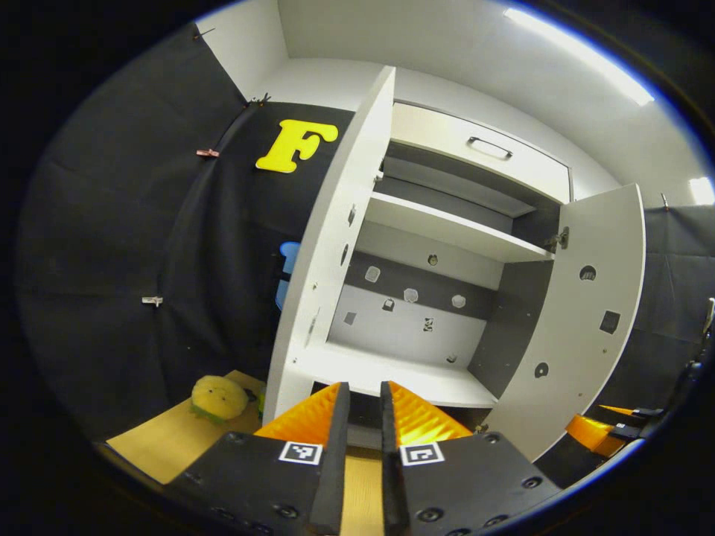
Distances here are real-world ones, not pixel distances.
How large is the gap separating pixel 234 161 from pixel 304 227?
473 mm

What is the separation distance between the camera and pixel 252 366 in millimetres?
829

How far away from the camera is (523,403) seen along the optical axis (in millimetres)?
345

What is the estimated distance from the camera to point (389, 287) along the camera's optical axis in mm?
714

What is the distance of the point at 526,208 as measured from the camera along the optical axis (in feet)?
1.865

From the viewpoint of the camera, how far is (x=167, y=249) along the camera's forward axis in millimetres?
728

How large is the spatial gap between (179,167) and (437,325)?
1.155m

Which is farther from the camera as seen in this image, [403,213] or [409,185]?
[409,185]

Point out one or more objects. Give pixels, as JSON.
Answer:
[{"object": "wooden counter", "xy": [165, 439]}]

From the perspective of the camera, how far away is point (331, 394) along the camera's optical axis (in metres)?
0.123

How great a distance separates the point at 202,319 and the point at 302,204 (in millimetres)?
664

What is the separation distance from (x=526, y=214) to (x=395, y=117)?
529 millimetres

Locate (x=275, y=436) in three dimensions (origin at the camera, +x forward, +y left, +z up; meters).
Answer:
(0.078, 0.038, -0.087)

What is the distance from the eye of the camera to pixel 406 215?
0.517 m

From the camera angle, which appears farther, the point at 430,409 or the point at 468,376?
the point at 468,376

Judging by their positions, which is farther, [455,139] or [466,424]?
[466,424]

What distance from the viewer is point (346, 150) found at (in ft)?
0.674

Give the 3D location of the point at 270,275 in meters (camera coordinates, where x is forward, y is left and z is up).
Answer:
(0.823, 0.315, -0.031)
